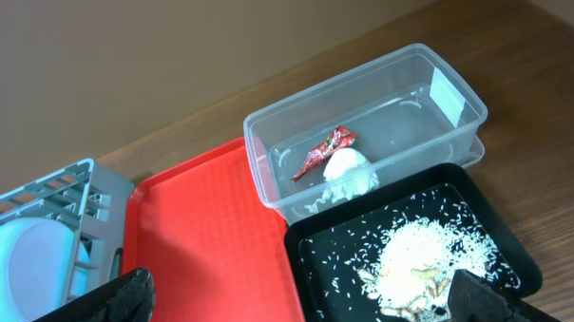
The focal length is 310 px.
Question: The white tissue, left of the hand or right of it? Tell me briefly.
Answer: Going by the photo, right.

Question: Ignoring left-right and up-down, how far ahead of the fingers along the gripper's pointing direction is the white tissue, in mm? Tell me briefly.
Answer: About 365 millimeters along the axis.

